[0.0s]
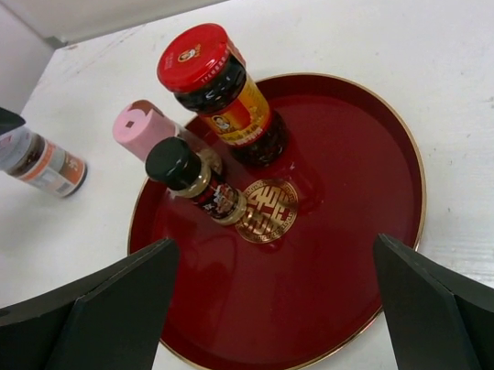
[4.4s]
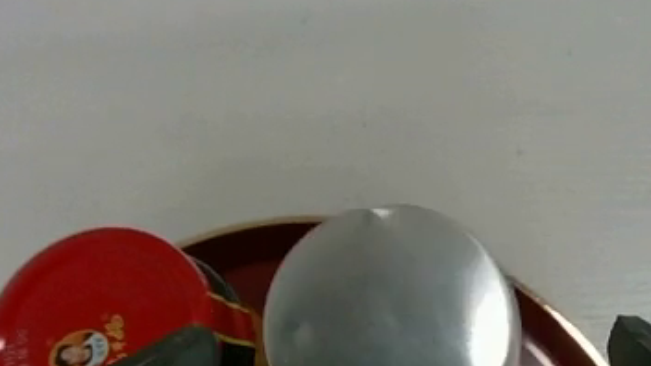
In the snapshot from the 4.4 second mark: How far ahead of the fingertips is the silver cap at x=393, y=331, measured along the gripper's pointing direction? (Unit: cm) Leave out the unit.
0.8
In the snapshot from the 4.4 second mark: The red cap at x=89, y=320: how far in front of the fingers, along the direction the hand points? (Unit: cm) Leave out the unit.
2.5
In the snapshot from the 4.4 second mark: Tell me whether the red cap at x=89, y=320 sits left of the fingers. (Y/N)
Y
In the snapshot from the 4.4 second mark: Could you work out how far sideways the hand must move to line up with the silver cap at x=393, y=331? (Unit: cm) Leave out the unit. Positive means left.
0.5
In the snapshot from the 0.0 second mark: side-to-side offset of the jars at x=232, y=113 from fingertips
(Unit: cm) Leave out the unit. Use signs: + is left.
4.0
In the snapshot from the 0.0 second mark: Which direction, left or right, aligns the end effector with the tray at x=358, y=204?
right
